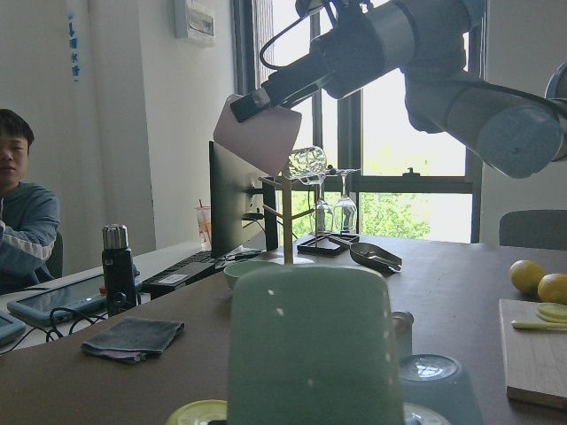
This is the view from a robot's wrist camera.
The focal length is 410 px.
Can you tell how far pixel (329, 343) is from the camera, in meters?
Roughly 0.118 m from the viewpoint.

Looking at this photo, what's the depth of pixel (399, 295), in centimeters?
88.0 cm from the camera.

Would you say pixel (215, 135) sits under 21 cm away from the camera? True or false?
false

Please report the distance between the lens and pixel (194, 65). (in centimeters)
281.3 cm from the camera.

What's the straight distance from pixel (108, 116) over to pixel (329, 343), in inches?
My estimate is 106.7 in.

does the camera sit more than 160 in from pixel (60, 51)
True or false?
false

